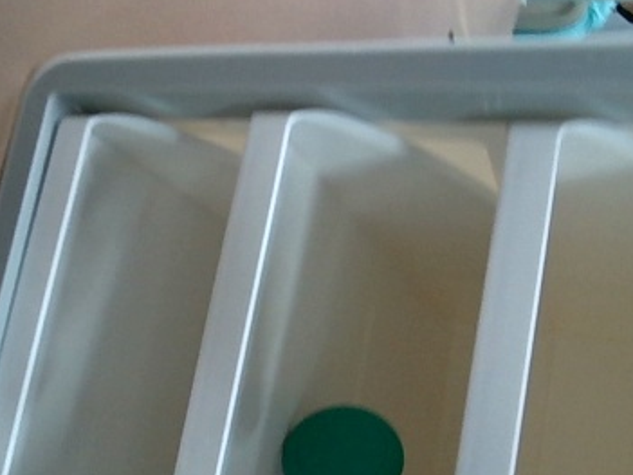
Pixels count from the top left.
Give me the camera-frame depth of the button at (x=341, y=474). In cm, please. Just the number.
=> 21.0
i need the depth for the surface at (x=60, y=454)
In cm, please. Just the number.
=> 20.9
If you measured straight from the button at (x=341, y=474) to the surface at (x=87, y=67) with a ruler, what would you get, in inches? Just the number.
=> 5.7
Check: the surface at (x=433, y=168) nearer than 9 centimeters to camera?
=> no
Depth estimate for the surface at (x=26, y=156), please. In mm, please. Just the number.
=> 210
